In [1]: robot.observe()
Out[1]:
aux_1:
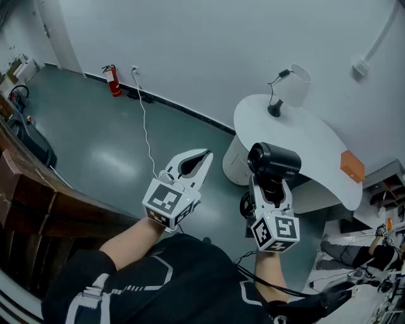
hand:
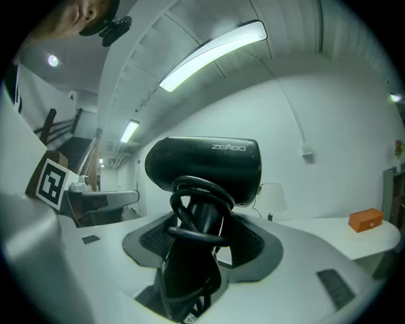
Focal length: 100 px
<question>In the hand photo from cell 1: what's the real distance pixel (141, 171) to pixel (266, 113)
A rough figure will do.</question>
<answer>2.9 metres</answer>
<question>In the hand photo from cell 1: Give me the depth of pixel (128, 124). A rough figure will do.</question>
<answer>1.5 metres</answer>
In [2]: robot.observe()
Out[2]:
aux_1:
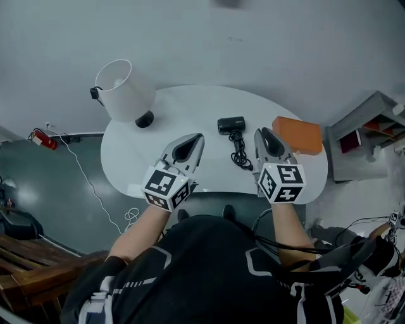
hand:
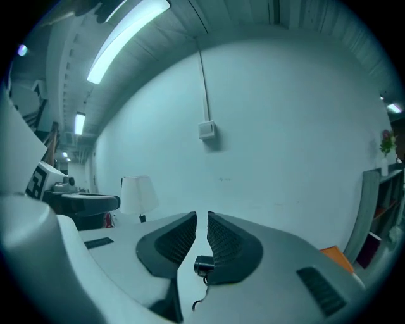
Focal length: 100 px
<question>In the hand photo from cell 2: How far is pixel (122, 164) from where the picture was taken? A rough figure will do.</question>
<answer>1.0 metres</answer>
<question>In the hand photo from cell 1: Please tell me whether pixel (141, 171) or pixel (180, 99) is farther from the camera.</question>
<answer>pixel (141, 171)</answer>
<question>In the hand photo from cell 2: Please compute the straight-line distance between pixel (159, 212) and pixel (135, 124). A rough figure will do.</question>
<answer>0.9 metres</answer>
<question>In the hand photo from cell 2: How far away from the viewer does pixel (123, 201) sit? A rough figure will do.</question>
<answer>0.4 metres</answer>
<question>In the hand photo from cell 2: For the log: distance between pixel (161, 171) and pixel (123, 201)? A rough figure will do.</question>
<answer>0.3 metres</answer>
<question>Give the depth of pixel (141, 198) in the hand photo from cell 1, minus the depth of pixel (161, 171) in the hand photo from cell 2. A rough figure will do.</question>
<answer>1.7 metres</answer>
